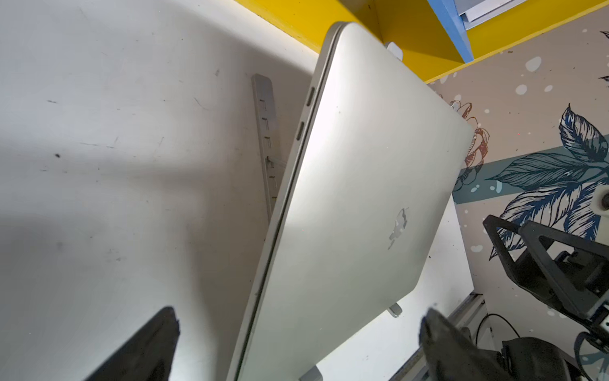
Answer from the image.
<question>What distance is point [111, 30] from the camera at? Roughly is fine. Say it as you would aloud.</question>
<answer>sixteen centimetres</answer>
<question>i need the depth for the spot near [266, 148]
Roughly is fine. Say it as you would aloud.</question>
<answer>twenty-four centimetres</answer>
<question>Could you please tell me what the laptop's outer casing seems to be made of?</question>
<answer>Silver-coloured metal</answer>
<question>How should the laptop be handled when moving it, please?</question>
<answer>Gently, with a secure grip, without dropping it</answer>
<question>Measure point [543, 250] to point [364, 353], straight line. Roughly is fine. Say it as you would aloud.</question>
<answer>twenty centimetres</answer>
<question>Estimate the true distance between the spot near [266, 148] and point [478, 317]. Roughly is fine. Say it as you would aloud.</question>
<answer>sixty-seven centimetres</answer>
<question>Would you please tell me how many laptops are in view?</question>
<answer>There is one laptop in view.</answer>
